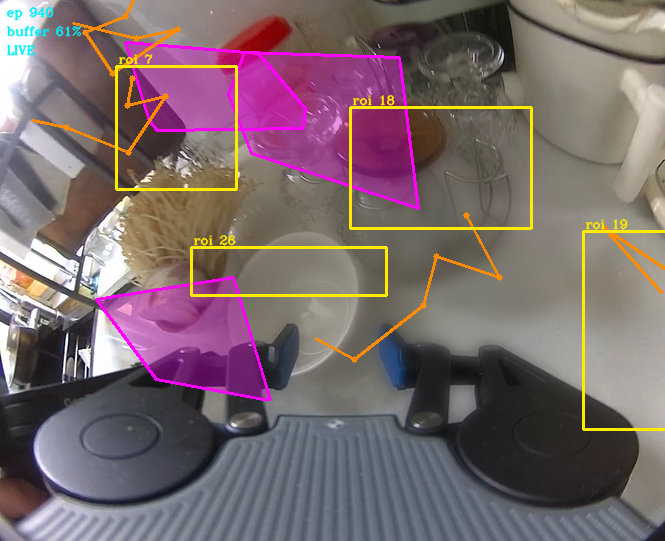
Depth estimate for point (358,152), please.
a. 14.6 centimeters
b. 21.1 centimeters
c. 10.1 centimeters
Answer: a.
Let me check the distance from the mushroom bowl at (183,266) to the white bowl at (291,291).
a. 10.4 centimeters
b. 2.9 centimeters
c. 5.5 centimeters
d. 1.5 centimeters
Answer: a.
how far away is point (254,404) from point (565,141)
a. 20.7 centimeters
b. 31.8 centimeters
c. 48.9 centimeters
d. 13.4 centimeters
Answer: b.
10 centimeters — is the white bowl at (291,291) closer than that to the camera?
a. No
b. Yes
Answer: a.
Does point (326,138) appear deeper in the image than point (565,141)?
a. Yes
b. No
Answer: b.
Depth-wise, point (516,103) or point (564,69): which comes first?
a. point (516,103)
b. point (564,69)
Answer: b.
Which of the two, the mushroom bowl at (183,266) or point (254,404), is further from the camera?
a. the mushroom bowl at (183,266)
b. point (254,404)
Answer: a.
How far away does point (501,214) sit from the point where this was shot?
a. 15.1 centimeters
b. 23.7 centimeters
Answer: b.
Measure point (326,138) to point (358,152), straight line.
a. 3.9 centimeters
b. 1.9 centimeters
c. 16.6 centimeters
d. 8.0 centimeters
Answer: a.
